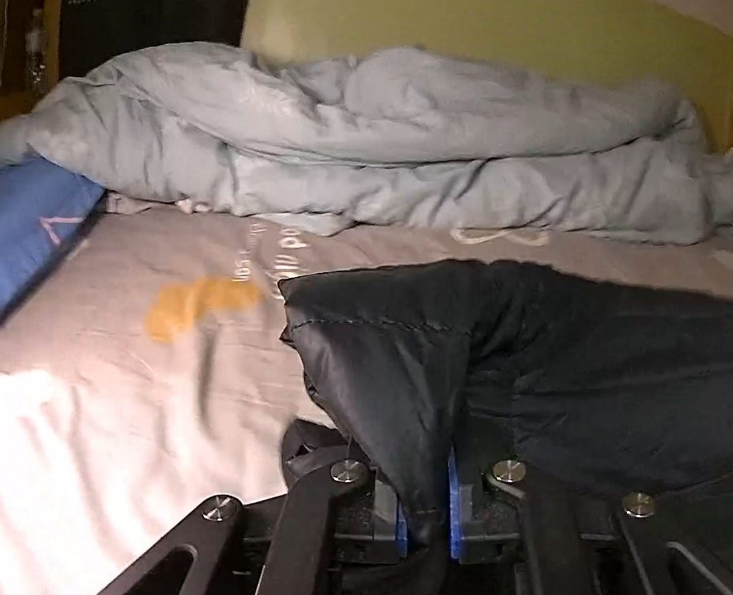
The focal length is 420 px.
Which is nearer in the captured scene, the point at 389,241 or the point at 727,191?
the point at 389,241

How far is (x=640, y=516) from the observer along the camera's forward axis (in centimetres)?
5.8

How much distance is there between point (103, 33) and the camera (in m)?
0.710

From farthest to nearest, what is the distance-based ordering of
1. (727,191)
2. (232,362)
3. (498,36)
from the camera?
(498,36), (727,191), (232,362)

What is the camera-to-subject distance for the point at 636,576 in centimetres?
4.5

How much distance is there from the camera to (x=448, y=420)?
0.095 metres

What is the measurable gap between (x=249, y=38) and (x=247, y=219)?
522 millimetres

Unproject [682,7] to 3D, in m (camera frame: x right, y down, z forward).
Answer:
(0.872, -0.842, 0.731)

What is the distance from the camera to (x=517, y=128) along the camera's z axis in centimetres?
59.0

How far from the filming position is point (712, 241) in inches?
25.89

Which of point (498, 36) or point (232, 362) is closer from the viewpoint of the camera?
point (232, 362)

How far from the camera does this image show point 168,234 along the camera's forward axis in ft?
1.931

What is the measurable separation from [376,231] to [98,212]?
1.634ft

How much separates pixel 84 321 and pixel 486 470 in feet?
1.516

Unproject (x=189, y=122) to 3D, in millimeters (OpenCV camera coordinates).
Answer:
(-293, -274, 597)

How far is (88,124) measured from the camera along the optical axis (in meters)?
0.547

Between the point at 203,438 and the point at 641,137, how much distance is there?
2.823 feet
